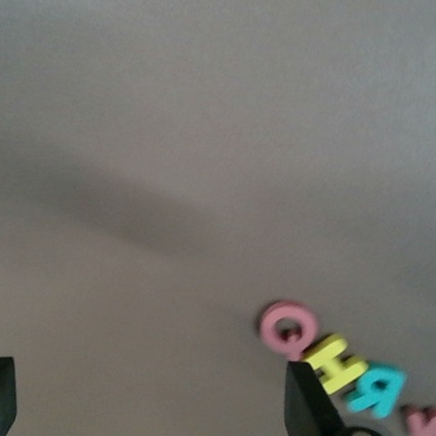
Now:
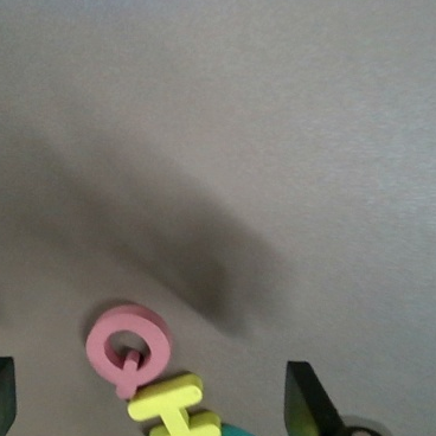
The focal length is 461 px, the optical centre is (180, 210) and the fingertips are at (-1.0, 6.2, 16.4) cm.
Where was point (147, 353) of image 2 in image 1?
[302, 328]
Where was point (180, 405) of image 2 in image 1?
[333, 356]
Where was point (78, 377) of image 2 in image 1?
[256, 355]
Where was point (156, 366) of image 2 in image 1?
[310, 335]
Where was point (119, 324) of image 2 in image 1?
[278, 314]
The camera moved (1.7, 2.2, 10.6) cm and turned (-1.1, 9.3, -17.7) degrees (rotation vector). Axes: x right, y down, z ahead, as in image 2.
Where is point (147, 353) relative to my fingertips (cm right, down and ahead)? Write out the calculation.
Same point in image 1: (302, 328)
Lens distortion: small
Without the rotation = (302, 328) rotated by (1.1, -9.3, 17.7) degrees = (187, 336)
Disparity in x = 187 - 147 = 40 px
Pixels from centre = 187 - 180 = 7 px
Depth = (focal length * move right - pixels from centre * move ahead) / disparity = (461 * 1.7 - 7 * 10.6) / 40 = (783.7 - 74.2) / 40 = 709.5 / 40 = 17.7 cm
Right of the camera = (x - centre x) * depth / focal length = (147 - 180) * 17.7 / 461 = -1.3 cm
Down from the camera = (y - centre y) * depth / focal length = (353 - 210) * 17.7 / 461 = 5.5 cm
From the fingertips = (right, down, depth) - fingertips = (-1.3, 5.5, 17.7) - (-1.0, 6.2, 16.4) = (-0.3, -0.7, 1.3) cm
Would closing now pinch that exact spot? maybe
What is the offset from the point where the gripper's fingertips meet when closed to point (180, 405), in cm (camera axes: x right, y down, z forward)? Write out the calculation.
Same point in image 1: (333, 356)
Lens distortion: small
Without the rotation = (333, 356) rotated by (1.1, -9.3, 17.7) degrees = (206, 369)
Disparity in y = 369 - 405 = -36 px
Pixels from centre = 369 - 210 = 159 px
Depth = (focal length * move down - pixels from centre * move ahead) / disparity = (461 * 2.2 - 159 * 10.6) / (-36) = (1014.2 - 1685.4) / (-36) = -671.2 / (-36) = 18.6 cm
Right of the camera = (x - centre x) * depth / focal length = (180 - 180) * 18.6 / 461 = 0.0 cm
Down from the camera = (y - centre y) * depth / focal length = (405 - 210) * 18.6 / 461 = 7.9 cm
From the fingertips = (right, down, depth) - fingertips = (0.0, 7.9, 18.6) - (-1.0, 6.2, 16.4) = (1.0, 1.7, 2.2) cm
Would closing now pinch that exact spot? no
